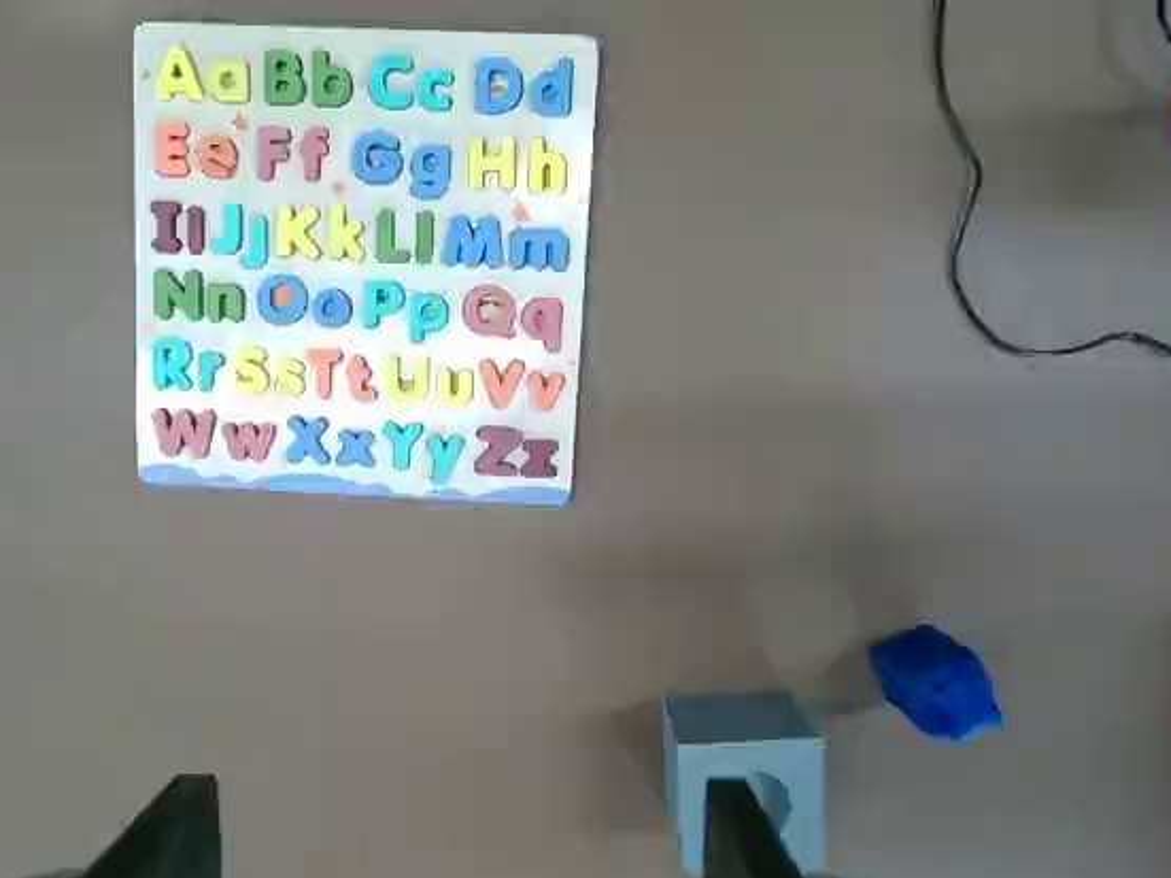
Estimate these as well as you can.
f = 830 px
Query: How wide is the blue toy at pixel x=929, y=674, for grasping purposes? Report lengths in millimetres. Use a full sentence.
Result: Measured across, the blue toy at pixel x=929, y=674 comes to 62 millimetres.
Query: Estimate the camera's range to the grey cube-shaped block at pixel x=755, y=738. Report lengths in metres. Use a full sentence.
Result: Looking through the camera, the grey cube-shaped block at pixel x=755, y=738 is about 0.513 metres away.
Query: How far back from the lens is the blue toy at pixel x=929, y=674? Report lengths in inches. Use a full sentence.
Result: The blue toy at pixel x=929, y=674 is at a depth of 20.3 inches.
